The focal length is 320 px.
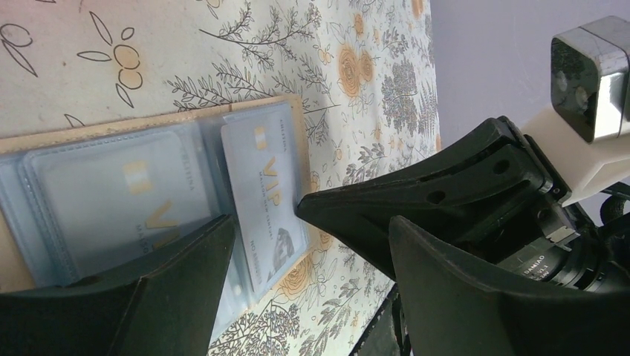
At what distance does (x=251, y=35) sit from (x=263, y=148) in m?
0.064

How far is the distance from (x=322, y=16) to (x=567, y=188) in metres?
0.196

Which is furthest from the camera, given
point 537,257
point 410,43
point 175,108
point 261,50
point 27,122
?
point 410,43

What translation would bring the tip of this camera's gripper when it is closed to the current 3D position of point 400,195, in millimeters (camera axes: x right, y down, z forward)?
(48, -11, 24)

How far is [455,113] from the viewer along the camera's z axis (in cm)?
63.5

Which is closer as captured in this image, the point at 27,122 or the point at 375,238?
the point at 27,122

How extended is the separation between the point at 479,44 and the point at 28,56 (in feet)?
2.168

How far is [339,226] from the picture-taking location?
194 millimetres

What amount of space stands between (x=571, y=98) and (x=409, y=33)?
1.141 ft

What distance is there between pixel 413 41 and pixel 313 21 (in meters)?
0.286

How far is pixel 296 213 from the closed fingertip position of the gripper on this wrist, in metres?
0.048

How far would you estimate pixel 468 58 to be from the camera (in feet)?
1.967

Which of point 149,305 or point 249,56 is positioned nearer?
point 149,305

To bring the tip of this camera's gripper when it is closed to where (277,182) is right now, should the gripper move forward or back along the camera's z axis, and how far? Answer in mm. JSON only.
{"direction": "forward", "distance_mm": 31}

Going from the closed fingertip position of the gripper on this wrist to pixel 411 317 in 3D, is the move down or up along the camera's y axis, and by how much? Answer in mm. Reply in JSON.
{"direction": "down", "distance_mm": 31}

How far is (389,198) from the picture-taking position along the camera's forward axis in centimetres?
17.5

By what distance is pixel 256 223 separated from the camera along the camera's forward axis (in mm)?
166

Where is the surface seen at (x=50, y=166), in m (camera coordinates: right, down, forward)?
(-0.083, -0.005, 0.099)

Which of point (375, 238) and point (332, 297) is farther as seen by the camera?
point (332, 297)

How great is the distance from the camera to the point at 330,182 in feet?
0.815

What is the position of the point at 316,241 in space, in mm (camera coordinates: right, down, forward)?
(0, 43, 230)

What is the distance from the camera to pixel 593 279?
0.582 feet

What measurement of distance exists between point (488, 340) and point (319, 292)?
17.7cm

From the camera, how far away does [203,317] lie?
4.26 inches

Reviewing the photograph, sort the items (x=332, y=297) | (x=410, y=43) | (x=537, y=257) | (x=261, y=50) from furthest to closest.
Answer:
(x=410, y=43), (x=332, y=297), (x=261, y=50), (x=537, y=257)

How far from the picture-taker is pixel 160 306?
7.9cm

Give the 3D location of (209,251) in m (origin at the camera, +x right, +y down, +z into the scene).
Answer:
(-0.038, 0.025, 0.114)
